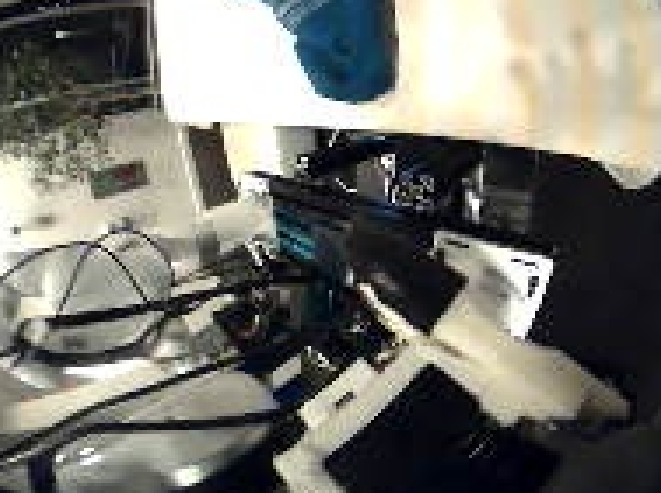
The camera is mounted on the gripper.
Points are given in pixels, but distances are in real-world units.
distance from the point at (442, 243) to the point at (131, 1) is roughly 354.0 cm
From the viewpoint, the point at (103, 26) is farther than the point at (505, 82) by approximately 133.9 cm.
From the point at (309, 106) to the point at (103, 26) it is 334.9 cm.
